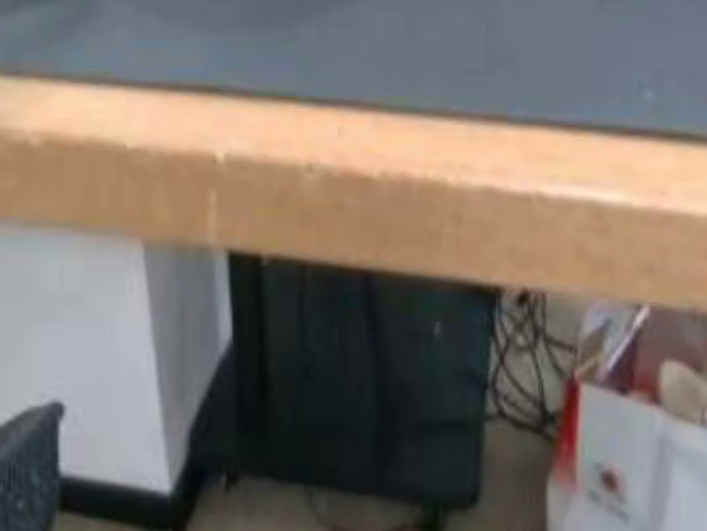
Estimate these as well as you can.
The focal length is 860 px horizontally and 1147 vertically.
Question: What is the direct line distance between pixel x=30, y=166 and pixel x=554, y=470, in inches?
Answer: About 37 in, straight-line.

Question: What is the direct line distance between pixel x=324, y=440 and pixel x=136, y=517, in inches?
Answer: About 12 in, straight-line.

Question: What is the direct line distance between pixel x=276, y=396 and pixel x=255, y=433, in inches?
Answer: About 3 in, straight-line.

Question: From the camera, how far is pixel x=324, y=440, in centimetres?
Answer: The depth is 129 cm.

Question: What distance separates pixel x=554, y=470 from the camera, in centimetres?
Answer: Pixel x=554, y=470 sits about 108 cm away.

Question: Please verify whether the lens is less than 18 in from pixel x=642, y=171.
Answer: yes

